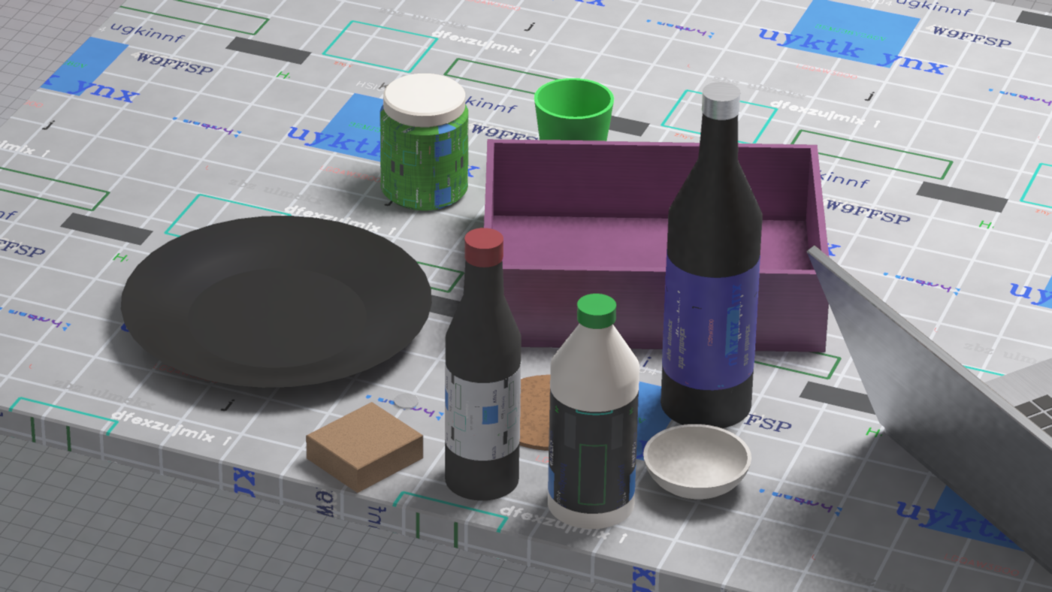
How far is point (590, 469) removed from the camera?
294.9cm

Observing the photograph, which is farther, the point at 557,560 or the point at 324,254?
the point at 324,254

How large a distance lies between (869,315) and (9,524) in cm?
149.0

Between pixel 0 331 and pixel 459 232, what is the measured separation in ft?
1.388

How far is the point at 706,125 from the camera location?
2.968m

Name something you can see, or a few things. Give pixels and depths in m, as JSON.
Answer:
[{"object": "bottle", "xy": [482, 379], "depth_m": 2.944}, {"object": "plate", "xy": [276, 301], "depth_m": 3.239}]

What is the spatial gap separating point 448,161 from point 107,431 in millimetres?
444

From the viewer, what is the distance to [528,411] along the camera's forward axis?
10.196ft

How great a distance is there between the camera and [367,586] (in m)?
4.041

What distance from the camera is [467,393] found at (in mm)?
2955

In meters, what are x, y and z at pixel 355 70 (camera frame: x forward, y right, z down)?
(3.580, -0.163, -0.215)

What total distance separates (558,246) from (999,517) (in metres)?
0.541

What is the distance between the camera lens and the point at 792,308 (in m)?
3.169

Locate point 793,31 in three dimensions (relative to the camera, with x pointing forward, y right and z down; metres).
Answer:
(3.653, 0.261, -0.257)

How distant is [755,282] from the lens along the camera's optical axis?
304.1 centimetres

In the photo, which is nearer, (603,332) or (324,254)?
(603,332)

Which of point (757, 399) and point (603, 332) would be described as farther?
point (757, 399)

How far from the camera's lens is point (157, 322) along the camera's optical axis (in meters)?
3.194
